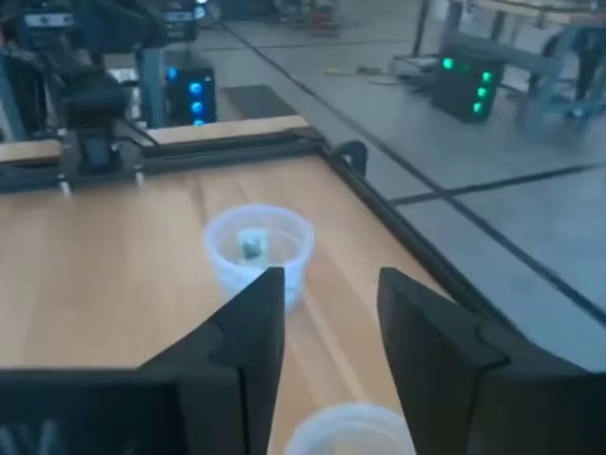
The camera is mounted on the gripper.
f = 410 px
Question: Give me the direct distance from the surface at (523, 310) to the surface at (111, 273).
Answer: Estimated: 1795 millimeters.

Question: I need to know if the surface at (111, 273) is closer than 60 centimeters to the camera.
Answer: yes

